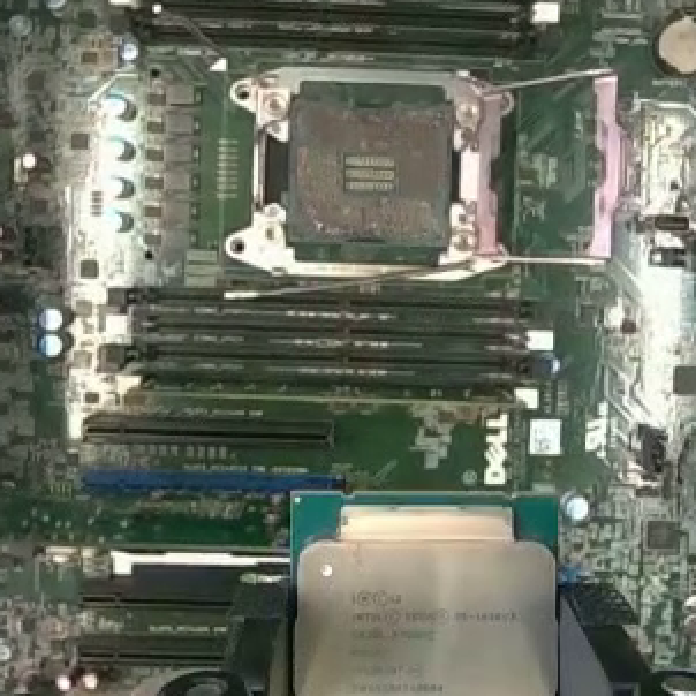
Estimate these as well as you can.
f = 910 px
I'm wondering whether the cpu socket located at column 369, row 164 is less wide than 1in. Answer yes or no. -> No.
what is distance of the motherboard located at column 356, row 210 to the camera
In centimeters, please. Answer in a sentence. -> The z-distance from the camera to the motherboard located at column 356, row 210 is 33.4cm.
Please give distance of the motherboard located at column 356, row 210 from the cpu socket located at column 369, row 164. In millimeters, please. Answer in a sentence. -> A string stretched from the motherboard located at column 356, row 210 to the cpu socket located at column 369, row 164 would measure 18mm.
